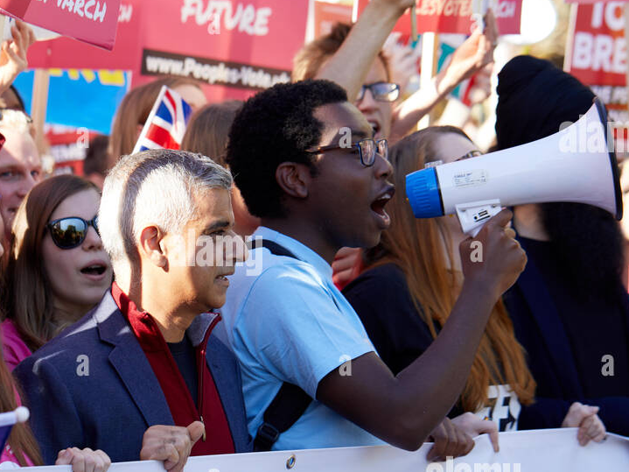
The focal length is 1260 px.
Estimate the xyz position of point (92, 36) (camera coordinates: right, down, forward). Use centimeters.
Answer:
(-77, -69, 433)

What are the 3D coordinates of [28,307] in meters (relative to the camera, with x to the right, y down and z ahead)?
(-0.90, 0.22, 3.90)

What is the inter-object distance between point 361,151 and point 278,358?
67 centimetres

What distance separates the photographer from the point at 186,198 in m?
3.17

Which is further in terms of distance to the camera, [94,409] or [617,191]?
[617,191]

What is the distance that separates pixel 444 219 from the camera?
12.2ft

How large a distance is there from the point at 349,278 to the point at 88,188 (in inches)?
37.9

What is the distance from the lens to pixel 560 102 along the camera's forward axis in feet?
13.7

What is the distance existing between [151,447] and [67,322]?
1.34 m

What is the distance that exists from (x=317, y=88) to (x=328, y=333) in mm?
863

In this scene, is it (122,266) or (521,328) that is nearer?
(122,266)

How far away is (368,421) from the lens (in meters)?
2.97

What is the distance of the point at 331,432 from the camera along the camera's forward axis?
3180 millimetres

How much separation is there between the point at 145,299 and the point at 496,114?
171 cm

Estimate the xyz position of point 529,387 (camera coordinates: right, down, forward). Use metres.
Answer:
(0.61, 0.43, 3.62)

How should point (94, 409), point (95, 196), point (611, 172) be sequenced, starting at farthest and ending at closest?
point (95, 196) → point (611, 172) → point (94, 409)

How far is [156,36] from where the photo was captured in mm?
6067

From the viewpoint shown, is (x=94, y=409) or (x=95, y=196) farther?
(x=95, y=196)

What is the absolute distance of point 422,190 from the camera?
3.32 metres

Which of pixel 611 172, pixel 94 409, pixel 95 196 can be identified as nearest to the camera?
pixel 94 409

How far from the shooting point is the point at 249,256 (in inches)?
131

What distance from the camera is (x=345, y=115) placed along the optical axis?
351cm

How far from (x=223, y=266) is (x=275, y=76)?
3331mm
